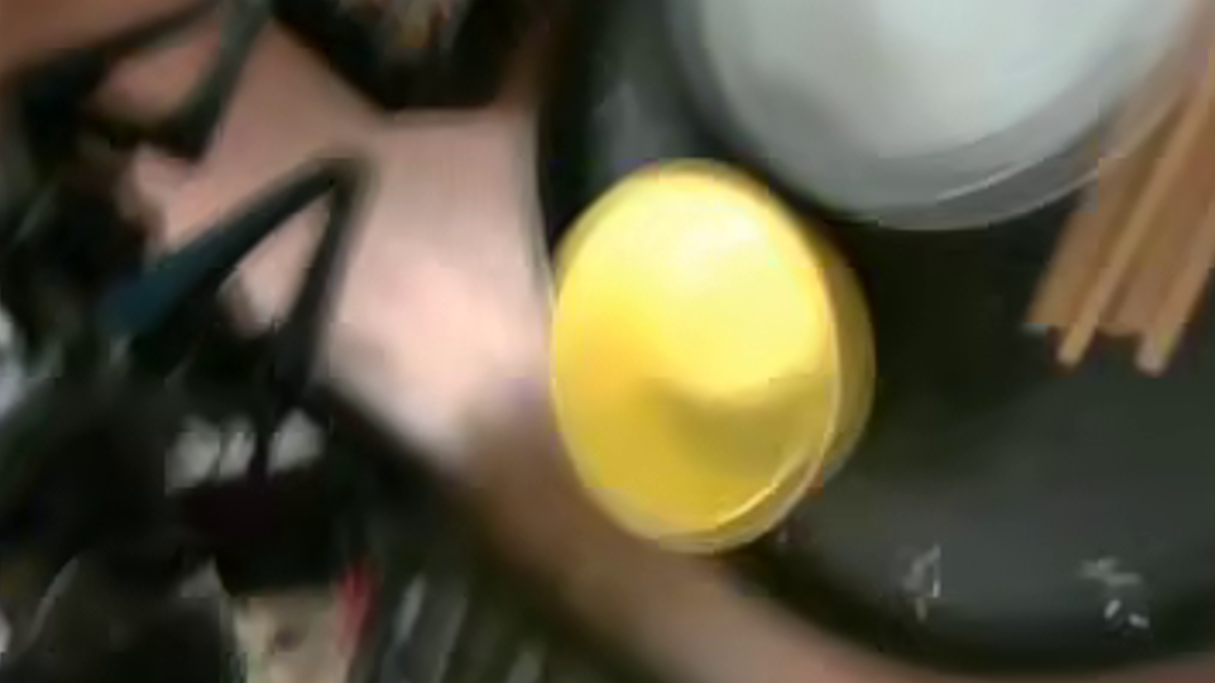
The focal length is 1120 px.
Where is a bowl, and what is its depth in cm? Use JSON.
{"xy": [705, 344], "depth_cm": 42.0}
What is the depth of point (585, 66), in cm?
46.4
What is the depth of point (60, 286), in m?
0.313
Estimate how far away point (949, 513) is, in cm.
36.3
